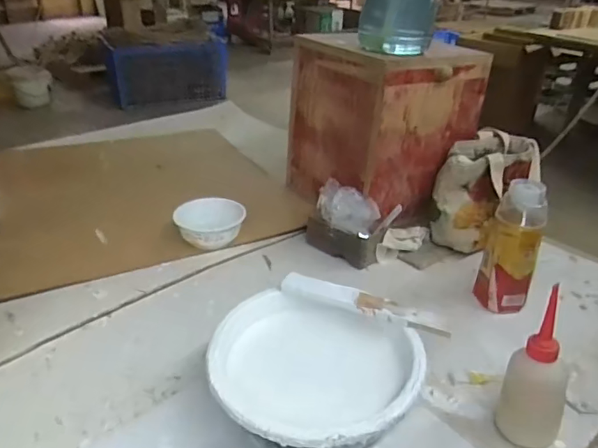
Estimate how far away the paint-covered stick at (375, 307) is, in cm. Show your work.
Endpoints: (280, 286), (450, 333)
Actual size ≈ 20.4 cm
Apparent size = √((450 − 280)² + (333 − 286)²) = 176 px
Focal length ≈ 510 px
Distance from the camera = focal length × actual size / apparent size = 510 × 20.4 / 176 = 59.1 cm
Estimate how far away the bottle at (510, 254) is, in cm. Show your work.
Endpoints: (529, 179), (495, 312)
Actual size ≈ 19.2 cm
Apparent size = √((529 − 495)² + (312 − 179)²) = 137 px
Distance from the camera = focal length × actual size / apparent size = 510 × 19.2 / 137 = 71.5 cm
